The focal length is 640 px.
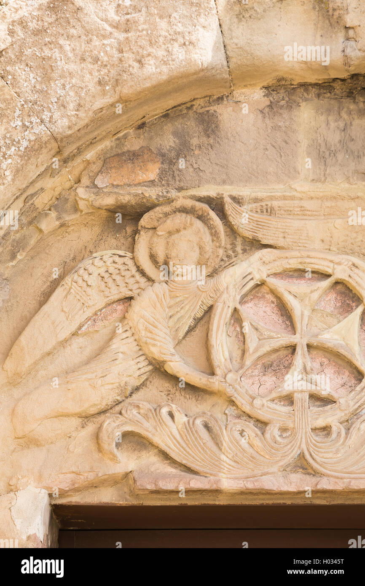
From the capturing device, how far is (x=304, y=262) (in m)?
2.73

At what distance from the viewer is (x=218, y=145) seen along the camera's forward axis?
2.79 metres

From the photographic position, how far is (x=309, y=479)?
2477 millimetres

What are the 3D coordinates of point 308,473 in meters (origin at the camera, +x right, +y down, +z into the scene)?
(0.49, 0.71, 2.49)

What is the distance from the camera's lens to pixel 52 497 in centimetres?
254

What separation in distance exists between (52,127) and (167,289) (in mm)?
802

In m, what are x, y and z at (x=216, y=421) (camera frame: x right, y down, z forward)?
(0.14, 0.51, 2.55)

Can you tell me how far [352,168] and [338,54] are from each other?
1.56ft

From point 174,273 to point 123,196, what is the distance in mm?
401

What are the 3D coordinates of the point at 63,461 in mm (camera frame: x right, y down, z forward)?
(-474, 674, 2551)

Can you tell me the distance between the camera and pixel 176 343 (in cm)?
269

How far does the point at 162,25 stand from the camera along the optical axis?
256 centimetres

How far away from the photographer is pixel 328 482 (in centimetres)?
247

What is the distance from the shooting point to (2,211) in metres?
2.56

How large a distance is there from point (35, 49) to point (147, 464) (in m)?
1.69

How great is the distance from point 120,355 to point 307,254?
0.90m

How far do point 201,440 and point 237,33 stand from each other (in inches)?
65.5

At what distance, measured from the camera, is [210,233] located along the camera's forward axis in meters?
2.76
